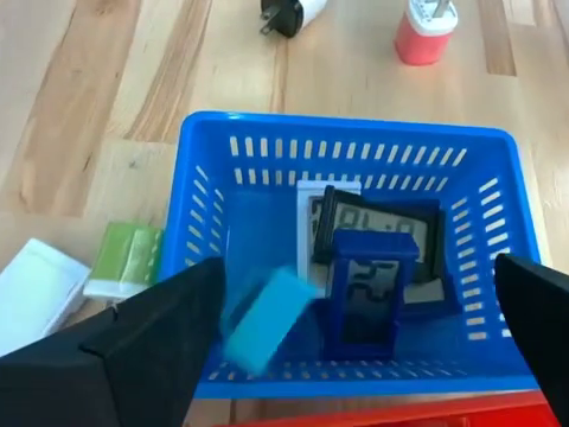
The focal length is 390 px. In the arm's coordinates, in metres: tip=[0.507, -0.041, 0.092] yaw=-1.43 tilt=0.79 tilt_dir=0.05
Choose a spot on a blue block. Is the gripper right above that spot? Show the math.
Blue block: at (369, 291)
Going straight down, the gripper lands at: (343, 314)
Gap right in the image ~ 0.011 m
Gap up in the image ~ 0.008 m
Image right, in the arm's axes = (cos(yaw), sin(yaw)) = (cos(-1.43), sin(-1.43)) = (0.140, -0.990)
Image up, in the arm's axes = (-sin(yaw), cos(yaw)) = (0.990, 0.140)
Move = gap right * image right + gap up * image up = 0.011 * (0.140, -0.990) + 0.008 * (0.990, 0.140) = (0.009, -0.010) m
New position = tip + move = (0.507, -0.041) + (0.009, -0.010) = (0.516, -0.051) m
Distance to move = sqrt(0.009**2 + (-0.010)**2) = 0.013 m
Lined up (within 0.02 m)? 0.013 < 0.02, so yes
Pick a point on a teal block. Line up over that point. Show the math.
Teal block: at (264, 314)
Going straight down, the gripper lands at: (343, 314)
Gap right in the image ~ -0.032 m
Gap up in the image ~ -0.004 m
Image right, in the arm's axes = (cos(yaw), sin(yaw)) = (cos(-1.43), sin(-1.43)) = (0.140, -0.990)
Image up, in the arm's axes = (-sin(yaw), cos(yaw)) = (0.990, 0.140)
Move = gap right * image right + gap up * image up = -0.032 * (0.140, -0.990) + (-0.004) * (0.990, 0.140) = (-0.008, 0.031) m
New position = tip + move = (0.507, -0.041) + (-0.008, 0.031) = (0.499, -0.010) m
Distance to move = sqrt((-0.008)**2 + 0.031**2) = 0.032 m
Lined up before moving (within 0.02 m)? 0.032 >= 0.02, so no
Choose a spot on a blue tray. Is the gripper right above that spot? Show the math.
Blue tray: at (346, 125)
Going straight down, the gripper lands at: (343, 314)
Gap right in the image ~ 0.000 m
Gap up in the image ~ 0.080 m
Image right, in the arm's axes = (cos(yaw), sin(yaw)) = (cos(-1.43), sin(-1.43)) = (0.140, -0.990)
Image up, in the arm's axes = (-sin(yaw), cos(yaw)) = (0.990, 0.140)
Move = gap right * image right + gap up * image up = 0.000 * (0.140, -0.990) + 0.080 * (0.990, 0.140) = (0.079, 0.011) m
New position = tip + move = (0.507, -0.041) + (0.079, 0.011) = (0.586, -0.030) m
Distance to move = sqrt(0.079**2 + 0.011**2) = 0.080 m
Lined up (within 0.02 m)? 0.080 >= 0.02, so no
